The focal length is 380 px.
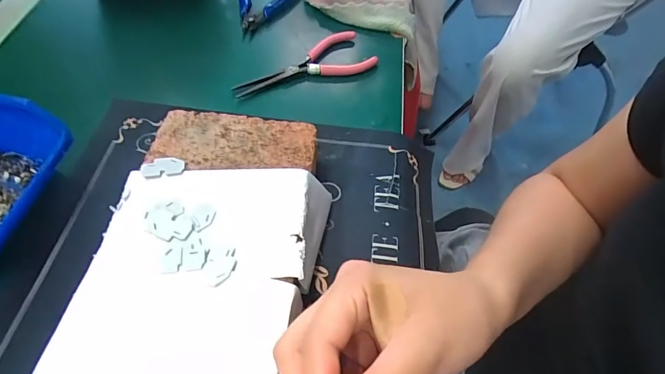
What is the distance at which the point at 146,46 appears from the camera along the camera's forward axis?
0.507 metres

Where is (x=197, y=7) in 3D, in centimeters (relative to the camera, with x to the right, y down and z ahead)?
(-16.5, -22.1, 46.9)

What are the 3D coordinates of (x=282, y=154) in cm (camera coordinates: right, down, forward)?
(-3.4, -2.2, 26.2)

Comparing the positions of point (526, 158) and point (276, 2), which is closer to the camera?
point (276, 2)

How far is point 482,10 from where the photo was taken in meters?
1.033

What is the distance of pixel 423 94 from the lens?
1148 millimetres

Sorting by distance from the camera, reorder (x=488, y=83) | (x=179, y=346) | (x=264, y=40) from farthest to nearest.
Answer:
(x=488, y=83) > (x=264, y=40) > (x=179, y=346)

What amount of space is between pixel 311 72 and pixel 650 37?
1211mm

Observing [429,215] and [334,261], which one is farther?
[429,215]

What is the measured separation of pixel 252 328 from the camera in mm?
202

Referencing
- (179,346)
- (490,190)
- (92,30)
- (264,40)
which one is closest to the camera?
(179,346)

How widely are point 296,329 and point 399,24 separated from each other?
1.168 ft

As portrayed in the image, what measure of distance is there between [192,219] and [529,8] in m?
0.987

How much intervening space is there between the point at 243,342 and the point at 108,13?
18.00 inches

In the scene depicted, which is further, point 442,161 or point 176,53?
point 442,161

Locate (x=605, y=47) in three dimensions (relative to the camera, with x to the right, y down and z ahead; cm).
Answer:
(77.2, -39.5, 108.2)

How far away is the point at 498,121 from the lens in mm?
1019

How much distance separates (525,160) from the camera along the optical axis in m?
1.287

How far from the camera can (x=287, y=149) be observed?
26.4 centimetres

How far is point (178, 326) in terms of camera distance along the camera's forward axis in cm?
19.9

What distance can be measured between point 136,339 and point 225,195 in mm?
91

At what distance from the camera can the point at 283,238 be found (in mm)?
225

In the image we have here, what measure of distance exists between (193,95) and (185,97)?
0.014 m
